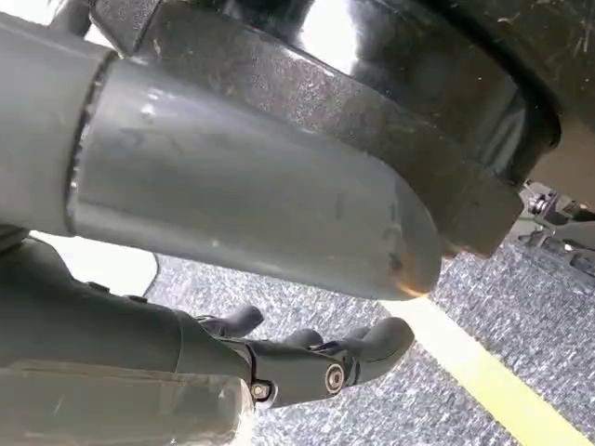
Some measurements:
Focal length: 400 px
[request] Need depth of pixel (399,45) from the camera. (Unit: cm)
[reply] Approx. 7.3 centimetres.
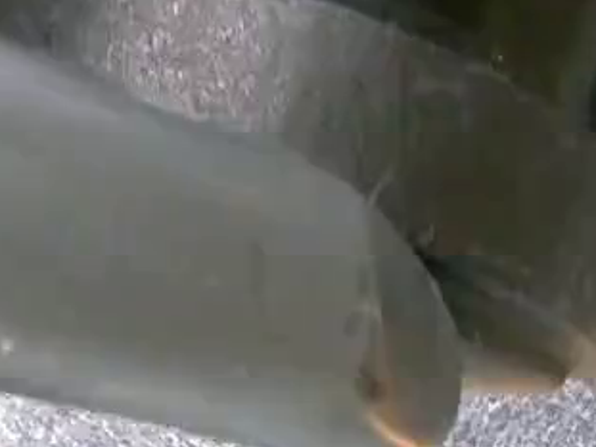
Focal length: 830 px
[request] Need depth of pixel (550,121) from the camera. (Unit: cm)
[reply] Approx. 8.1 centimetres.
